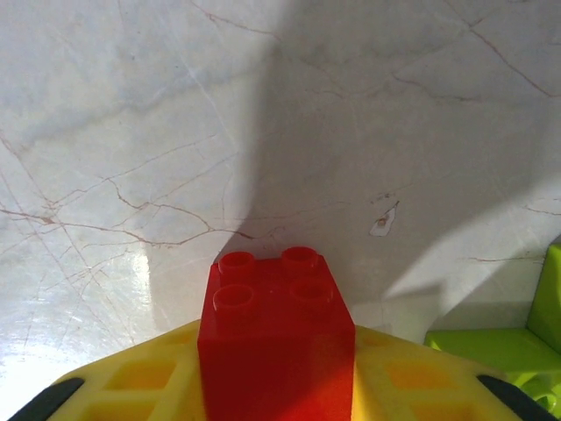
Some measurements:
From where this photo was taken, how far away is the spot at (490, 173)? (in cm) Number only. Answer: 9.7
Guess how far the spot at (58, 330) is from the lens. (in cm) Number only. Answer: 9.7
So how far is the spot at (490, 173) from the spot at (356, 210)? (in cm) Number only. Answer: 4.0
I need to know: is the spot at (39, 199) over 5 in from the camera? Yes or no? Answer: No.
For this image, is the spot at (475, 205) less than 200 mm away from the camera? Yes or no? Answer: Yes.
